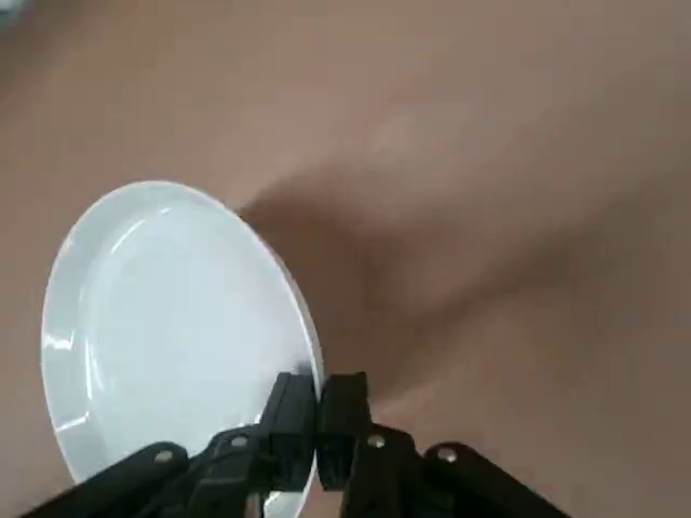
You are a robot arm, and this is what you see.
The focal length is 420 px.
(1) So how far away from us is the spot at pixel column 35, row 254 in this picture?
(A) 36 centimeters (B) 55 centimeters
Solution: (A)
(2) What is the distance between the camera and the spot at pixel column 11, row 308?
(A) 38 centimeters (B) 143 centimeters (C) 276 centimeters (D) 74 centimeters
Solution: (A)
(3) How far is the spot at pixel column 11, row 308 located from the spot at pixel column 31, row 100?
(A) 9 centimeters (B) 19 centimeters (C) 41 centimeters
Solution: (B)
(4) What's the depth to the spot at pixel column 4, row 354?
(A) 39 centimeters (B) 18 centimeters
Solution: (A)
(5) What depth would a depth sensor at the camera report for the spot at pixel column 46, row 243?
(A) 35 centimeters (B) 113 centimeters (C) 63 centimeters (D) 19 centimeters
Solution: (A)
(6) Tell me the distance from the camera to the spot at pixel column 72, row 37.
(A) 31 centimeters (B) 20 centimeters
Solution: (A)
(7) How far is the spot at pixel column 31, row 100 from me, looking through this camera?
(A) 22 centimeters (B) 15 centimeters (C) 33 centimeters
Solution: (C)
